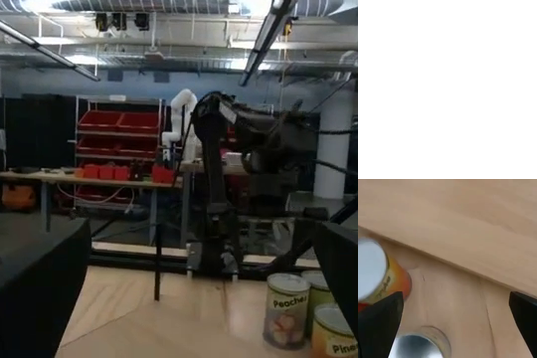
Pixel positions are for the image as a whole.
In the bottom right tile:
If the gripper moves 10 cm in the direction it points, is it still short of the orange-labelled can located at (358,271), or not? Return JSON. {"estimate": false}
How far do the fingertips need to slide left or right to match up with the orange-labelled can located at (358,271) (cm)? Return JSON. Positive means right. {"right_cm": -9.5}
